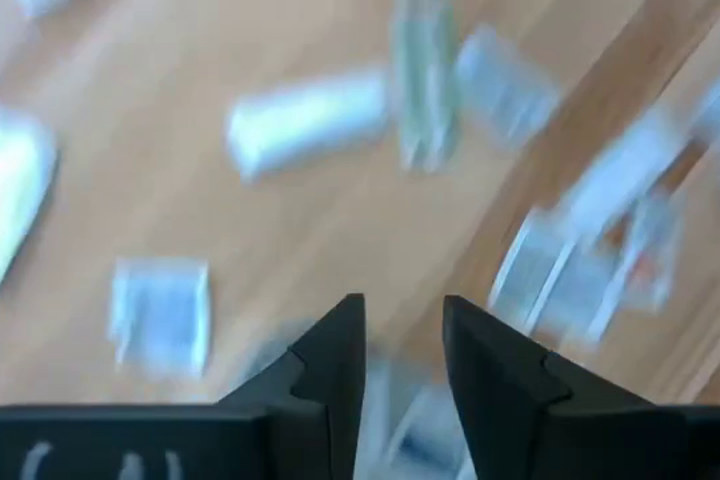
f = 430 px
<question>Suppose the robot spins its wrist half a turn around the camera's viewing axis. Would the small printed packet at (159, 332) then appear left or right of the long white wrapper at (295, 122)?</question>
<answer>Right</answer>
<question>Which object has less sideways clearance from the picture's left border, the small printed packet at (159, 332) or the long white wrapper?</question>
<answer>The small printed packet</answer>
